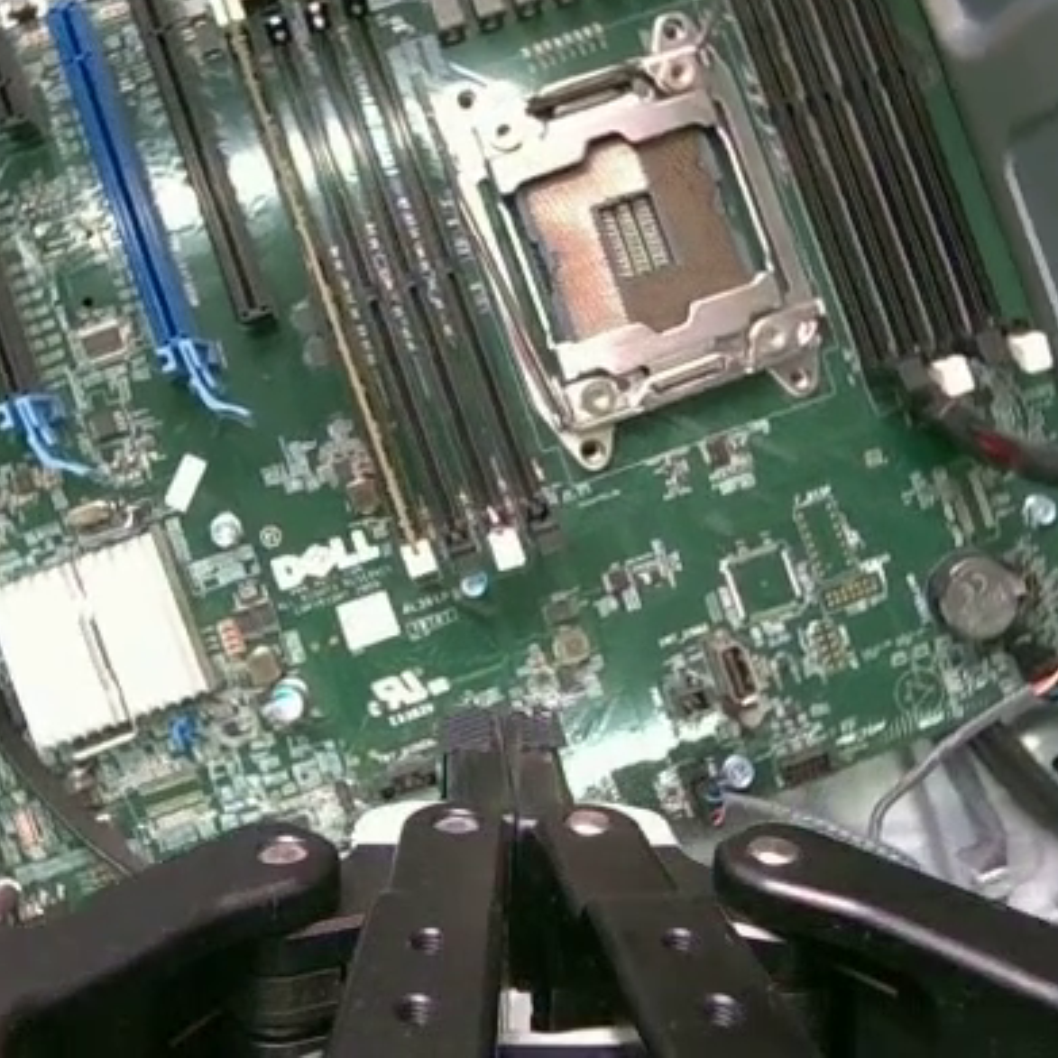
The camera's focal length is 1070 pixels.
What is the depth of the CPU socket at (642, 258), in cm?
26.8
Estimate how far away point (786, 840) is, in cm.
10.4
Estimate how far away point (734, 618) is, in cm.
26.8
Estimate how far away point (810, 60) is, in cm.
26.8
